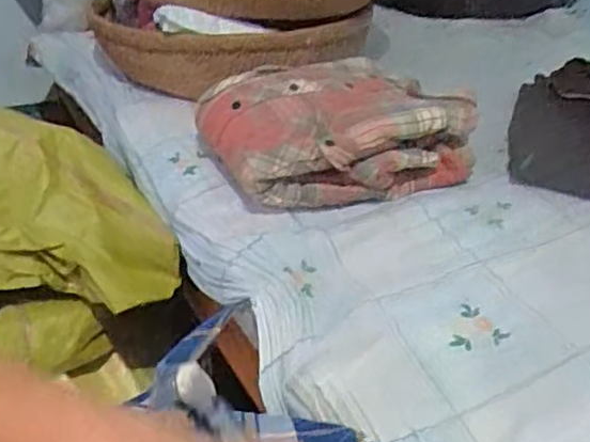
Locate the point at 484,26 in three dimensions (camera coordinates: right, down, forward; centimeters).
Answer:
(37.5, -38.6, 133.9)

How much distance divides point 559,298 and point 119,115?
69.8 cm

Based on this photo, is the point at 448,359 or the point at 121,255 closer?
the point at 448,359

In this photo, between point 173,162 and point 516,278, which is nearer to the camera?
point 516,278

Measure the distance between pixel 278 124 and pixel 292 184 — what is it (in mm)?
69

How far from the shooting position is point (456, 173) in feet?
2.75

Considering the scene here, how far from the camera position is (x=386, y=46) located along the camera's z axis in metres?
1.25

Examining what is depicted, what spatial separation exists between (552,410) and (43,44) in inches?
44.13

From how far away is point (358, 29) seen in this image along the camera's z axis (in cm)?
109.5

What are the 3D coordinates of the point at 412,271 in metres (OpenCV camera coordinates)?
(0.117, 0.051, 0.678)

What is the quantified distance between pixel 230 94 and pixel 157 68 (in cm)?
23.2

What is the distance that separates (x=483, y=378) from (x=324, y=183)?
11.86 inches

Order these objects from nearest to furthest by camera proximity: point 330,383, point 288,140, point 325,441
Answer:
point 325,441 < point 330,383 < point 288,140

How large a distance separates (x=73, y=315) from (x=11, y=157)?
21.6 centimetres

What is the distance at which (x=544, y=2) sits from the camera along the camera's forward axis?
4.911ft

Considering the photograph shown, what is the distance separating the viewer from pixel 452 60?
4.043ft

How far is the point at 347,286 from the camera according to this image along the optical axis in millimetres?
660

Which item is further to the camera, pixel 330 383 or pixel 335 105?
pixel 335 105

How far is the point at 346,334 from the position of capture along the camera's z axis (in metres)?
0.61

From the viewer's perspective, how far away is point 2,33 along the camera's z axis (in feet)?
4.44

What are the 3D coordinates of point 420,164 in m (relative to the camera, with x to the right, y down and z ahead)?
(0.149, -0.066, 0.803)

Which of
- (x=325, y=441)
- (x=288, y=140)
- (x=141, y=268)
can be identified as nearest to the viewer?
(x=325, y=441)

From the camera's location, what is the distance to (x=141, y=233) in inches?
32.58
